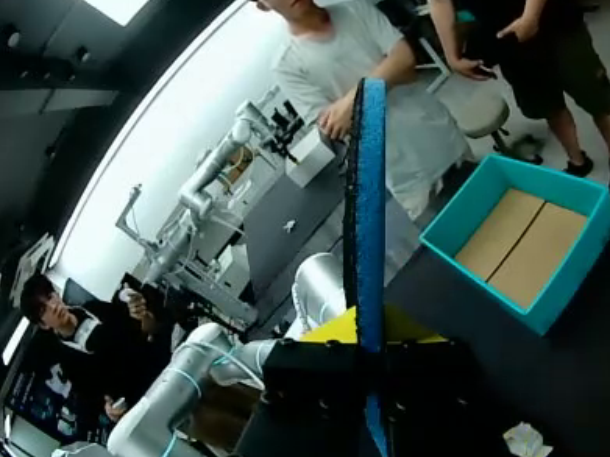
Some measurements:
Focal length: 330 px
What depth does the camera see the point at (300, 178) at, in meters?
2.08

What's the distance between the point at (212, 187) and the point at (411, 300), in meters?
4.10

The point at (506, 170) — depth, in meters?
0.73

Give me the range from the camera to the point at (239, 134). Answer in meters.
1.56

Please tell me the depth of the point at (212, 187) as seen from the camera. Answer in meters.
4.56

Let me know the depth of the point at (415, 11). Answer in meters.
3.64

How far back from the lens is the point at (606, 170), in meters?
1.20

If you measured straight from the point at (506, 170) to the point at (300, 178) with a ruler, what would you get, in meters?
1.47

